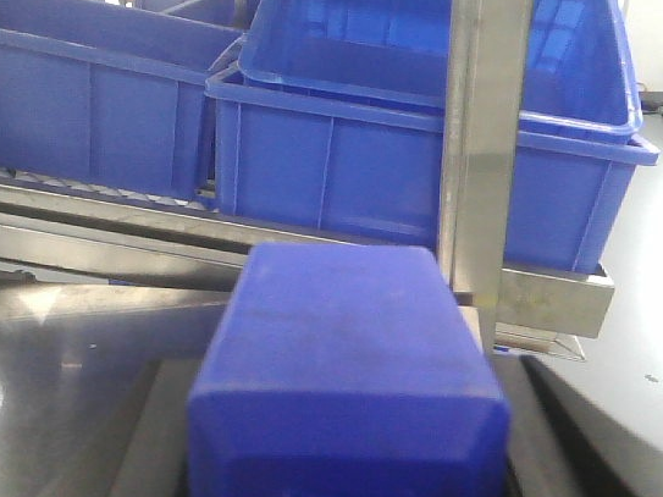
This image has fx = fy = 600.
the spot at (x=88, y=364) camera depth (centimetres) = 52.6
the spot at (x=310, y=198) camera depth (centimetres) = 67.4
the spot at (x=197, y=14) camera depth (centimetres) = 105.7
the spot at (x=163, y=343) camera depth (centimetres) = 55.3
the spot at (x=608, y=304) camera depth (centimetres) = 64.1
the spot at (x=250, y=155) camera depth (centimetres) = 66.1
